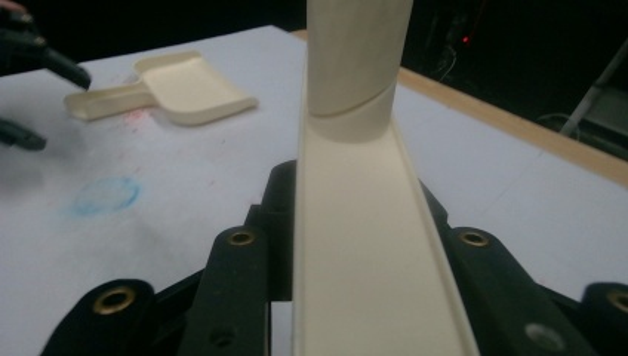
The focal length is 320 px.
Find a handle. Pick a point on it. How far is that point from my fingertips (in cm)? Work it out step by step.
Where the fingertips would meet: at (338, 202), depth ≈ 11.2 cm
Handle: at (91, 106), depth ≈ 34.1 cm
Ahead = object depth − fingertip depth = 34.1 − 11.2 = 22.9 cm
Right of the fingertips ≈ -24.6 cm
Down from the fingertips ≈ -8.6 cm
Total distance = √(ahead² + right² + down²) = √(22.9² + (-24.6)² + (-8.6)²) = 34.7 cm
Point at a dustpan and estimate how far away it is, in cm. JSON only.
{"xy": [179, 85], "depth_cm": 41.9}
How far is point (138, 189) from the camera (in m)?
0.28
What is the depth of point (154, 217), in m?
0.25
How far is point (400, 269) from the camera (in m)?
0.07
